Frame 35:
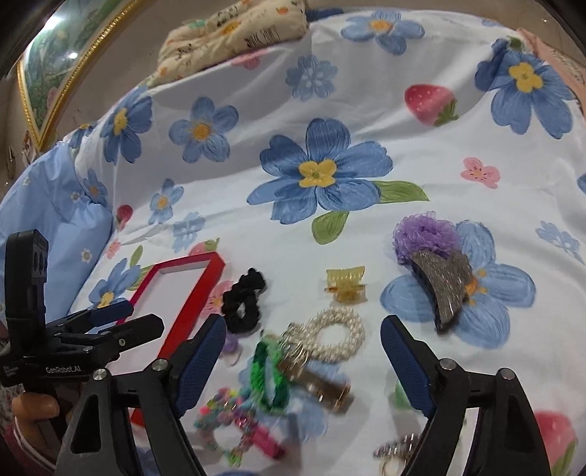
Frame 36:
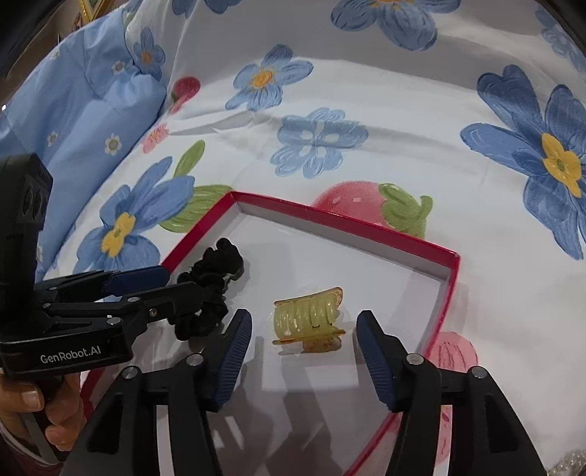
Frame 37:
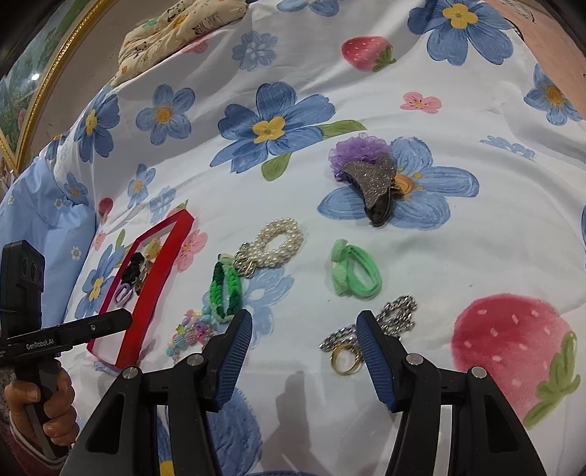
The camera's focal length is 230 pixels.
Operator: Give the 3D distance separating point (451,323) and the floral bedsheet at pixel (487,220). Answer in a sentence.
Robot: The distance of point (451,323) from the floral bedsheet at pixel (487,220) is about 108 mm.
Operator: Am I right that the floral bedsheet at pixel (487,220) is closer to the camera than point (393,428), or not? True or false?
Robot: False.
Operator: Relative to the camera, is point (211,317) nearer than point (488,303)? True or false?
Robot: False.
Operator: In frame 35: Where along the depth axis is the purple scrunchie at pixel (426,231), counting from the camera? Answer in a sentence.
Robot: The camera sees the purple scrunchie at pixel (426,231) at a depth of 233 mm.
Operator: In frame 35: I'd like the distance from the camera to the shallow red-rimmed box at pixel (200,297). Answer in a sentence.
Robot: From where the picture was taken, the shallow red-rimmed box at pixel (200,297) is about 308 mm away.
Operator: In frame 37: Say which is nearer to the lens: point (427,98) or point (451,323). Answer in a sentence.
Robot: Weighing point (427,98) against point (451,323) for camera distance, the nearer is point (451,323).
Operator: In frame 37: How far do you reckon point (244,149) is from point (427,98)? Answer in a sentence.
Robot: The direct distance between point (244,149) and point (427,98) works out to 383 mm.
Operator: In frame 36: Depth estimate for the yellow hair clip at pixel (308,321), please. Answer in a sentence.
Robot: In camera coordinates, the yellow hair clip at pixel (308,321) has a depth of 116 mm.
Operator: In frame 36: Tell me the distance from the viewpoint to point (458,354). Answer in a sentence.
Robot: The distance between the lens and point (458,354) is 99 mm.
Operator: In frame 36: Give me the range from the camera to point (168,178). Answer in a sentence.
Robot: Point (168,178) appears at a camera distance of 303 mm.
